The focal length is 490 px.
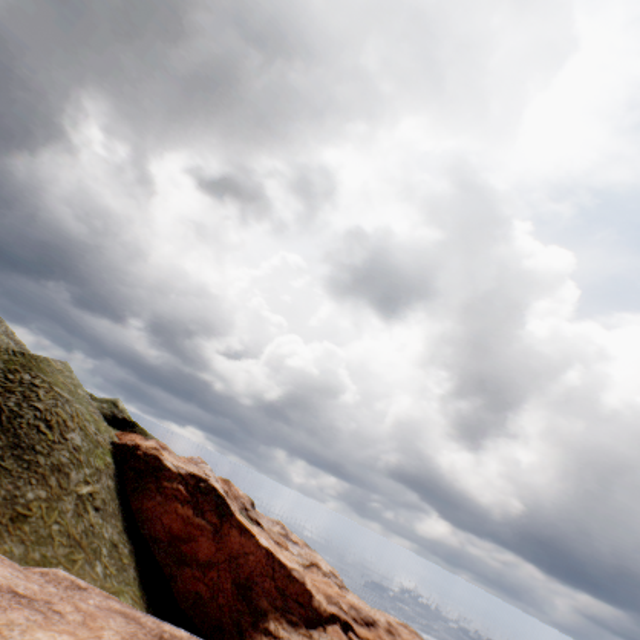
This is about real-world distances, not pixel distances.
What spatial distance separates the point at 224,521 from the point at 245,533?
2121mm

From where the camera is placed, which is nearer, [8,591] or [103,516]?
[8,591]

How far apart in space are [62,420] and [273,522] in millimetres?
35359

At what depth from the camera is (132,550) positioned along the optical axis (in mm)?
36239

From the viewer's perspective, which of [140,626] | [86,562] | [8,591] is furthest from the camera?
[86,562]

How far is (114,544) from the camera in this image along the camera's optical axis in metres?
34.5

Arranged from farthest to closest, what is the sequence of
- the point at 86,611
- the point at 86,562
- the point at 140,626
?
1. the point at 86,562
2. the point at 140,626
3. the point at 86,611

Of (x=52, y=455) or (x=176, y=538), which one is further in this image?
(x=176, y=538)

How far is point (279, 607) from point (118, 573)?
15.5 meters

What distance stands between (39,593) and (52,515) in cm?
863

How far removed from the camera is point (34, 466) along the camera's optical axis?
105 ft

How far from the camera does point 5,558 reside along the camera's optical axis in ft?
80.2

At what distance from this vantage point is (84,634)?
21.9m

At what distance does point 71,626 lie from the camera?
21.7m

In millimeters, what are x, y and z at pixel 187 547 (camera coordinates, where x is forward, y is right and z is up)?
(40058, -11242, -19057)

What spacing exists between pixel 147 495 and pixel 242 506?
20.5 meters

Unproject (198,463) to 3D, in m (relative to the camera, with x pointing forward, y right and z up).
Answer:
(55.28, -14.24, -16.55)

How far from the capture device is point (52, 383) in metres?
40.7

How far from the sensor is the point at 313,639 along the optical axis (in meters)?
41.8

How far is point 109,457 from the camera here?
134ft

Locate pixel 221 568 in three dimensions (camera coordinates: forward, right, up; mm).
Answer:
(39351, -8249, -20385)

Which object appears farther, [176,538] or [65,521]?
[176,538]

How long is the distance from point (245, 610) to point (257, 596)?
7.90 ft
